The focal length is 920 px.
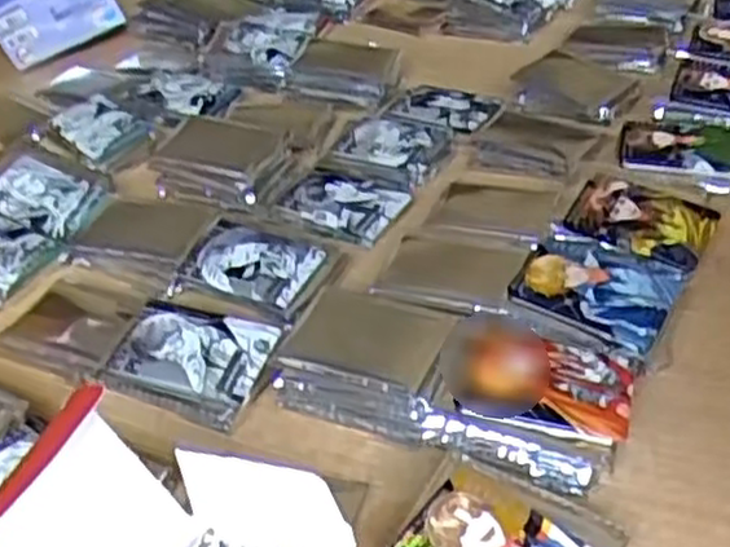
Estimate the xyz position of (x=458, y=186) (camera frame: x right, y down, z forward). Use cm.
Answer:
(6.9, -6.3, 66.9)

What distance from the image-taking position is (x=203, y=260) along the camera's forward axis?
1.931 ft

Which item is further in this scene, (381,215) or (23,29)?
(23,29)

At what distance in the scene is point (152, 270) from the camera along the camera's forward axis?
0.614 m

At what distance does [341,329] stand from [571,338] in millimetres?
121

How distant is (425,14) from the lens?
3.073 ft

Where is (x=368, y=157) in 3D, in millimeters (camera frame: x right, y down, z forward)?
(3, -86, 684)

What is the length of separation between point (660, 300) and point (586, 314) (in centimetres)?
4.1

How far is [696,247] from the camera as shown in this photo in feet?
1.732

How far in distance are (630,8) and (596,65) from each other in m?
0.127

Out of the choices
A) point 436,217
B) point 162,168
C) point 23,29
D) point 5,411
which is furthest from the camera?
point 23,29

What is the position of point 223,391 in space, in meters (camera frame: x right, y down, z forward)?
(-0.073, 0.062, 0.489)

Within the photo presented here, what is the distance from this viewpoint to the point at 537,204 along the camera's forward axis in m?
0.644

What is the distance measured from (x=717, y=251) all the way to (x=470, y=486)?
0.874ft

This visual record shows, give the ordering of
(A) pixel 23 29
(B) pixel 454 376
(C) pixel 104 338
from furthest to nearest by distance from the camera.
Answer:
(A) pixel 23 29 → (C) pixel 104 338 → (B) pixel 454 376

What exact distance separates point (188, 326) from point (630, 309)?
0.794 ft

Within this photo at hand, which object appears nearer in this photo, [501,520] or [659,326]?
[501,520]

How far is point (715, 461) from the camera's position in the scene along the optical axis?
0.432m

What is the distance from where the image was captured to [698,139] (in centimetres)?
63.3

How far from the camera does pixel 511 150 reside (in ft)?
2.200

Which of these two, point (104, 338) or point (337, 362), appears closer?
point (337, 362)

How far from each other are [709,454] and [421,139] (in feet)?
1.110

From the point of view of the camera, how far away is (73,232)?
2.173ft
